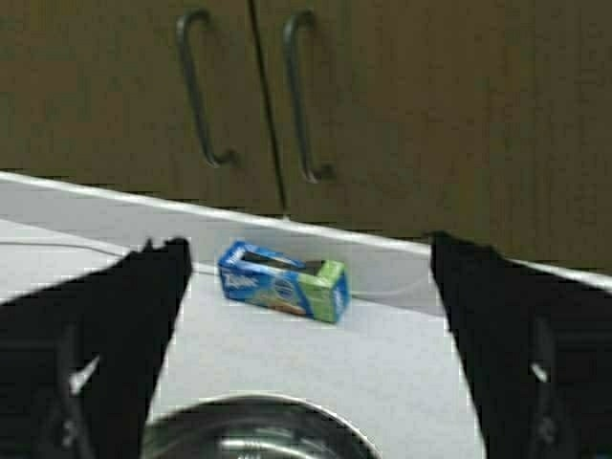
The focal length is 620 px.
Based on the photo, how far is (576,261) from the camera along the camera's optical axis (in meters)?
0.635

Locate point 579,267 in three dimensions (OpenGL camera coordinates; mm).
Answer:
(256, -58, -635)

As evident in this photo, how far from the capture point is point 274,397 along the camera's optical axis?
623mm

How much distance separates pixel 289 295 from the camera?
79.8 cm

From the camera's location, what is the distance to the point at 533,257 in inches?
25.43

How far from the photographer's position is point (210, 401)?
1.992 ft

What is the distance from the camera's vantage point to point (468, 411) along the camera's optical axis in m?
0.624

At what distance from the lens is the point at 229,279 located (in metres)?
0.828

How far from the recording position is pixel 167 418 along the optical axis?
598 mm

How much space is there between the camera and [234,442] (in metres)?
0.589
